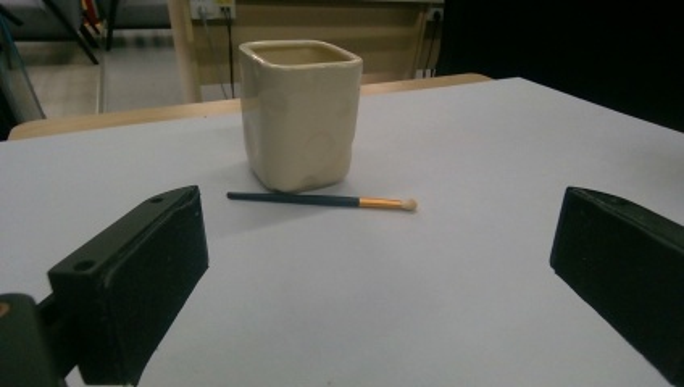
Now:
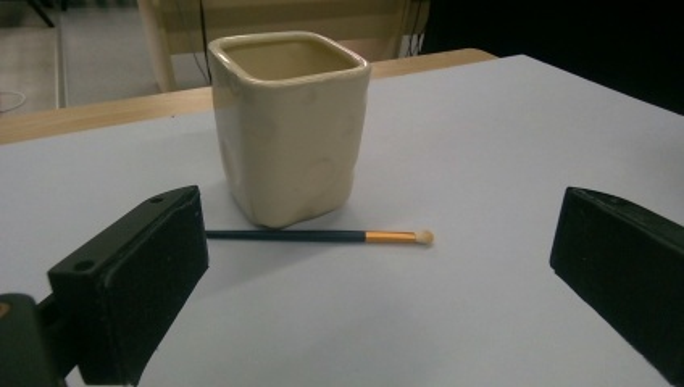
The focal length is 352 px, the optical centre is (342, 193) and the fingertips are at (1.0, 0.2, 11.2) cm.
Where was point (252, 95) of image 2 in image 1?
[270, 76]
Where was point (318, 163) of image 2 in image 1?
[319, 136]
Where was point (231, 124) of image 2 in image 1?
[254, 106]
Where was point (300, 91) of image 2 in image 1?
[306, 74]
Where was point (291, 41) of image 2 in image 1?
[303, 47]
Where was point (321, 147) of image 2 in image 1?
[323, 122]
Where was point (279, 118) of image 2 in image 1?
[290, 95]
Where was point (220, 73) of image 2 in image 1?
[248, 64]
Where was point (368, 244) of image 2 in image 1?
[361, 208]
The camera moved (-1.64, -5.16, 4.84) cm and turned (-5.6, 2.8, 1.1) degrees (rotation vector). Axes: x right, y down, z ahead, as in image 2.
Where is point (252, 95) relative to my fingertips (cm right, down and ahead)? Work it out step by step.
In image 1: (270, 76)
Lens distortion: small
With the camera's turn undone = (270, 76) rotated by (5.6, -2.8, -1.1) degrees = (246, 36)
Parallax in y = 36 - 95 = -59 px
Pixels from centre = 36 - 193 = -157 px
Depth = (focal length × move down - pixels from centre × move ahead) / parallax = (352 × (-5.16) - (-157) × 4.84) / (-59) = (-1816.32 - (-759.88)) / (-59) = -1056.44 / (-59) = 17.9 cm
Right of the camera = (x - centre x) × depth / focal length = (252 - 342) × 17.9 / 352 = -4.6 cm
Down from the camera = (y - centre y) × depth / focal length = (95 - 193) × 17.9 / 352 = -5.0 cm
Offset = (right, down, depth) - fingertips = (-4.6, -5.0, 17.9) - (1.0, 0.2, 11.2) = (-5.6, -5.2, 6.7) cm
Would the fingertips close on that exact spot? no
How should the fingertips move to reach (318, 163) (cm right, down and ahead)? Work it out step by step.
In image 1: (319, 136)
Lens distortion: small
With the camera's turn undone = (319, 136) rotated by (5.6, -2.8, -1.1) degrees = (300, 100)
Parallax in y = 100 - 163 = -63 px
Pixels from centre = 100 - 193 = -93 px
Depth = (focal length × move down - pixels from centre × move ahead) / parallax = (352 × (-5.16) - (-93) × 4.84) / (-63) = (-1816.32 - (-450.12)) / (-63) = -1366.2 / (-63) = 21.7 cm
Right of the camera = (x - centre x) × depth / focal length = (318 - 342) × 21.7 / 352 = -1.5 cm
Down from the camera = (y - centre y) × depth / focal length = (163 - 193) × 21.7 / 352 = -1.8 cm
Offset = (right, down, depth) - fingertips = (-1.5, -1.8, 21.7) - (1.0, 0.2, 11.2) = (-2.5, -2.0, 10.5) cm
Would the fingertips close on that exact spot? no
